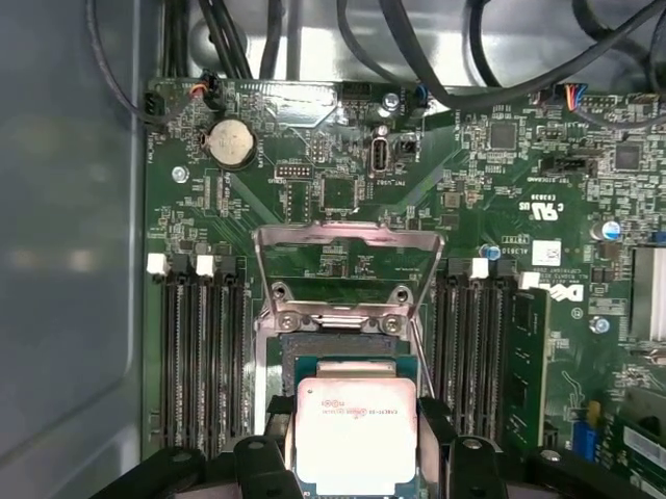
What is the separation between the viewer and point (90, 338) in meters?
0.154

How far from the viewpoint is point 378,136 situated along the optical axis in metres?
0.178

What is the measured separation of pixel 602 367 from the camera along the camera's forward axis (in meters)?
0.192

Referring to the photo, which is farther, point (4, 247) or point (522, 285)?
point (522, 285)

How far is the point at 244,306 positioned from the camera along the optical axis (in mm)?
189

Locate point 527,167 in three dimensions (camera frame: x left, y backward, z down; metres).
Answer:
(-0.090, -0.189, -0.040)

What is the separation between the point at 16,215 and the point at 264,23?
14.7cm

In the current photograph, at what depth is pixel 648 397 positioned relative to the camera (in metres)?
0.158

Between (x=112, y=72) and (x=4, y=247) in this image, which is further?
(x=112, y=72)

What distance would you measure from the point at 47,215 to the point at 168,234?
63mm

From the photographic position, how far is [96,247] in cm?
15.6

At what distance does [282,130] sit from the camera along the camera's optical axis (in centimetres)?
18.8

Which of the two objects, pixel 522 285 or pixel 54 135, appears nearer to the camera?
pixel 54 135

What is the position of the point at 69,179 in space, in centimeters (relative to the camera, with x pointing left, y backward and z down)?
(9.0, -13.8, -2.6)

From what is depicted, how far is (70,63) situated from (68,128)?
22 mm

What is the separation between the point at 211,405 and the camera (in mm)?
190

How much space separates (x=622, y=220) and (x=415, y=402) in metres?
0.134

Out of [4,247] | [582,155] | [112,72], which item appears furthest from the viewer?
[582,155]

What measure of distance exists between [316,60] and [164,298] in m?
0.135

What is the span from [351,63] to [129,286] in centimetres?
14.8

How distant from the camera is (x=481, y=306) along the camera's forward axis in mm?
188

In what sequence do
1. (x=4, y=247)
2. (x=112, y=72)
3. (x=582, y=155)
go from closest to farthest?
(x=4, y=247), (x=112, y=72), (x=582, y=155)

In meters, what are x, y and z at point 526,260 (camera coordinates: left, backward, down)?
(-0.090, -0.191, 0.003)
